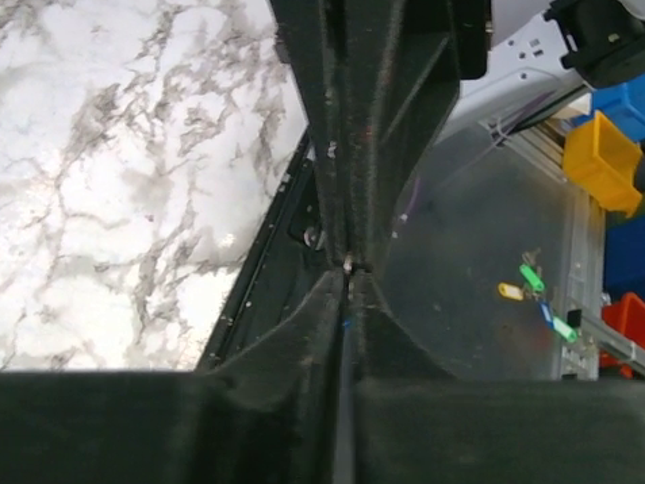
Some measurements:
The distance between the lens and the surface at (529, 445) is 3 cm.
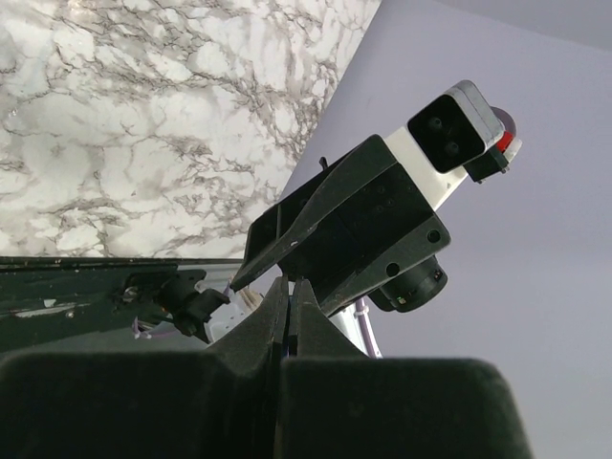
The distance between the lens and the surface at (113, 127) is 47 cm.
